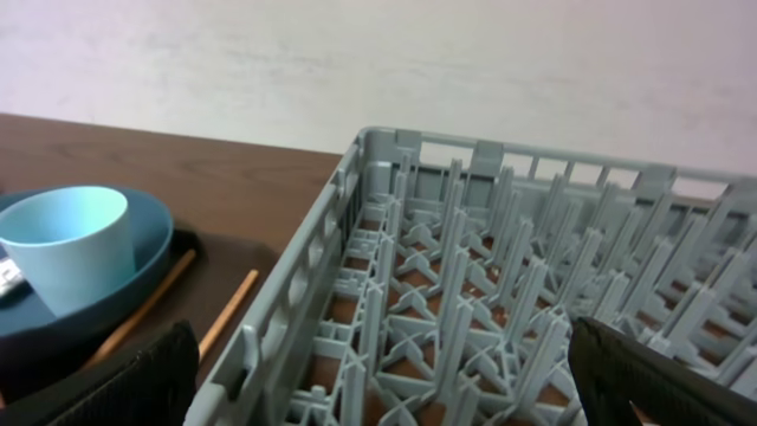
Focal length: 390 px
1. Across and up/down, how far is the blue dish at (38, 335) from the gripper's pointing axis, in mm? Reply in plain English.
To line the gripper up with the blue dish at (38, 335) in its own frame, it should move 207 millimeters to the left and 95 millimeters down.
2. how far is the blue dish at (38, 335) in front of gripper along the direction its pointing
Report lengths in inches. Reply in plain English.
Measured along the approach axis, the fingertips are short of the blue dish at (38, 335) by 4 inches.
